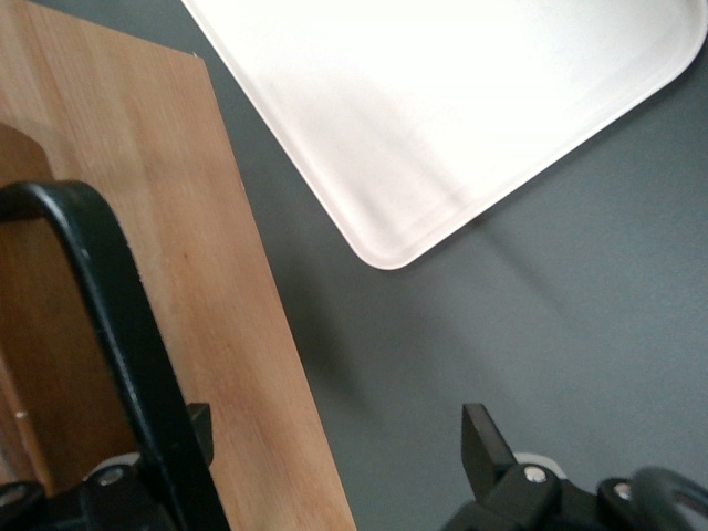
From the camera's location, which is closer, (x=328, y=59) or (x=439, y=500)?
(x=328, y=59)

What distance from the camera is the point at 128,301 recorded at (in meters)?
0.105

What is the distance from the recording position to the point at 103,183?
0.490 feet

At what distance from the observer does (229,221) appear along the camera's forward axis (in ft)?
0.661

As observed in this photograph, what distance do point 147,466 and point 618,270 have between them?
11.76 inches

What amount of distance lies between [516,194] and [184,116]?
223 millimetres

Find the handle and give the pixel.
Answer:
[101,311]

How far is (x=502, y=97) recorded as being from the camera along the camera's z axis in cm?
29.3

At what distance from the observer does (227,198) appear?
0.205m

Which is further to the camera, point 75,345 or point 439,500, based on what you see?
point 439,500

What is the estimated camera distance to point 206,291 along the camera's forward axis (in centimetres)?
17.8

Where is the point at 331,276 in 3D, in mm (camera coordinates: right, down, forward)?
(-25, 9, 383)

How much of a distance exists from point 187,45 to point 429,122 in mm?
242

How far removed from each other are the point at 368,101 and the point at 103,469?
11.81 inches

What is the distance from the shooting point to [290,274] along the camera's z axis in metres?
0.401

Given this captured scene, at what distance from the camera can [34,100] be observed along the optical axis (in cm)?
13.7

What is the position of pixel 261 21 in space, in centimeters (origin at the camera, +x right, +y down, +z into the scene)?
(-8.1, -20.4, 35.2)

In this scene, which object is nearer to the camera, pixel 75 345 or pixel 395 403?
pixel 75 345
